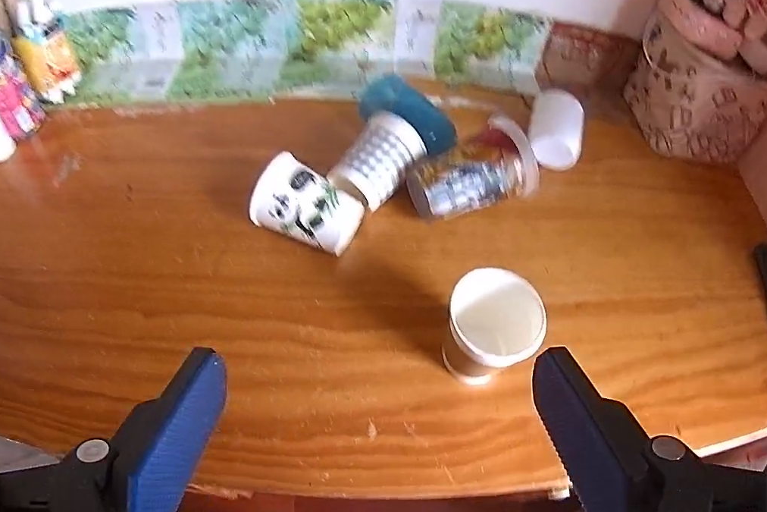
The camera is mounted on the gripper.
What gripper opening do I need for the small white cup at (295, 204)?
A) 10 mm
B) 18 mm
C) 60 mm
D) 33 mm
C)
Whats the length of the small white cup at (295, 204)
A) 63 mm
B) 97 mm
B)
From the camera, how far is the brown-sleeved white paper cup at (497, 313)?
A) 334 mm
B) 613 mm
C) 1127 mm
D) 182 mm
A)
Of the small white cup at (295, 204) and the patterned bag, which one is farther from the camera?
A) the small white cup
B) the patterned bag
B)
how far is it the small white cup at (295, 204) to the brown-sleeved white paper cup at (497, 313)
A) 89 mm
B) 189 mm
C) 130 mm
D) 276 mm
B)
